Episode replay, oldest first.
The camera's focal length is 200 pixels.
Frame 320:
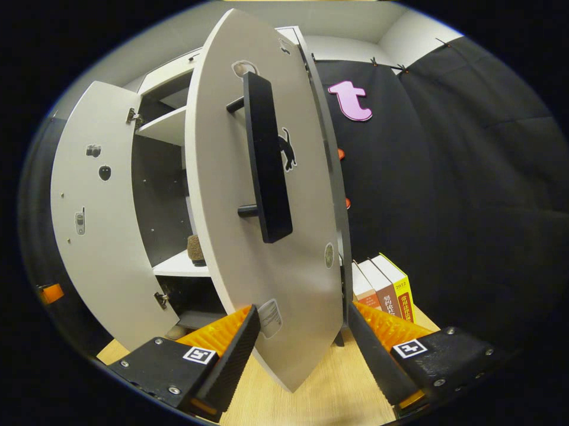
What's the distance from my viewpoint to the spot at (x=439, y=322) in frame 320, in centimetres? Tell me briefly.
Maybe 65.2 centimetres.

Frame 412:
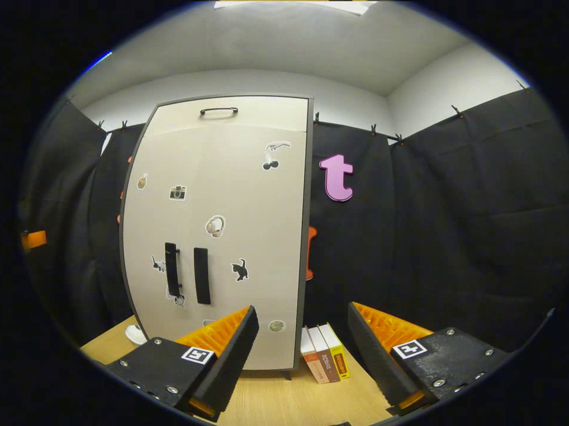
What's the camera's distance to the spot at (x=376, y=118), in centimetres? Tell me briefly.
About 180.3 centimetres.

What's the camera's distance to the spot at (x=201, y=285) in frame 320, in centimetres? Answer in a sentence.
Its depth is about 68.7 centimetres.

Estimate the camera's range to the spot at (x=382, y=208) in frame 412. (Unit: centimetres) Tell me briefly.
Estimated at 103.6 centimetres.

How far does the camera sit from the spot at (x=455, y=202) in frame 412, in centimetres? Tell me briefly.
68.0 centimetres or so.

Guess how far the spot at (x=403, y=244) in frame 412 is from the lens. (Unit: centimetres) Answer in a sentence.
It's 96.8 centimetres away.

